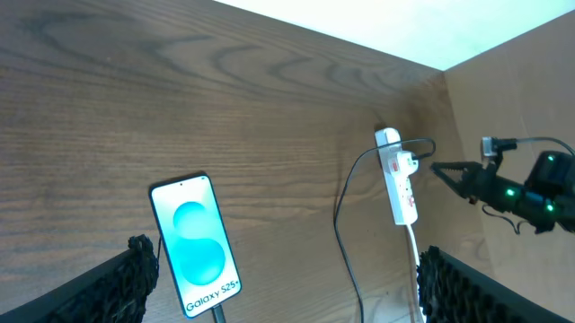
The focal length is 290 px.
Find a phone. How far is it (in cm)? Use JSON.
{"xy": [182, 196], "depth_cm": 35.2}
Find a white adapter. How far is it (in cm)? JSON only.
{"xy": [400, 165], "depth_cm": 57.3}
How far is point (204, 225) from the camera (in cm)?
35.9
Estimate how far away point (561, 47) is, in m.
0.701
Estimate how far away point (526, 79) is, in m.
0.758
